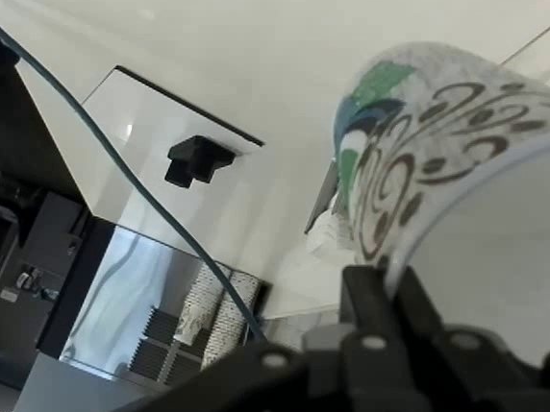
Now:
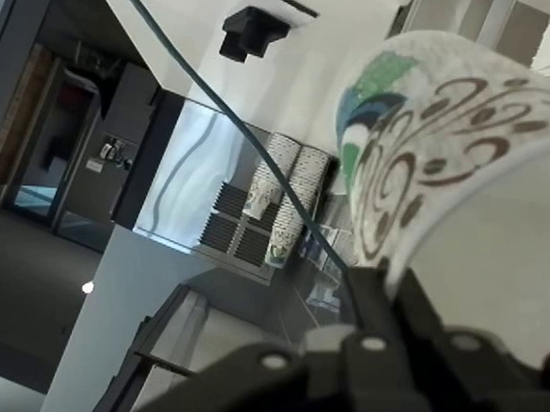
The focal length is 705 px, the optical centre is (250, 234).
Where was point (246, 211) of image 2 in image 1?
[177, 337]
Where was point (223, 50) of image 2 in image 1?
[168, 176]
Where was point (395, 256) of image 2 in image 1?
moved
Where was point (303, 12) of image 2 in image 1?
[249, 141]
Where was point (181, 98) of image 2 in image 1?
[111, 224]
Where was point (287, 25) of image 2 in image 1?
[232, 153]
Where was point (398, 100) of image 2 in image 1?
moved
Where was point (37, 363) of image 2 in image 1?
out of view
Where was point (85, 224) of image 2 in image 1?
out of view
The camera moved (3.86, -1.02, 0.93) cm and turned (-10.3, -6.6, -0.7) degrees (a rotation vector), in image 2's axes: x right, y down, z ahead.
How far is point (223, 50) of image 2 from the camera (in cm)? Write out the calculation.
Match in image 1: (168, 176)
Lens distortion: small
Without the rotation = (168, 176) rotated by (10.3, 6.6, 0.7) degrees = (250, 45)
Disparity in x = 250 - 223 = 27 px
Pixels from centre = 250 - 250 = 0 px
Depth = (focal length * move right - pixels from centre * move ahead) / disparity = (705 * 3.86 - 0 * 0.93) / 27 = (2721.3 - 0) / 27 = 2721.3 / 27 = 100.8 cm
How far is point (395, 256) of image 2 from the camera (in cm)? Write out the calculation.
Match in image 1: it moved, so can't triangulate
Estimated depth ~ 15.6 cm
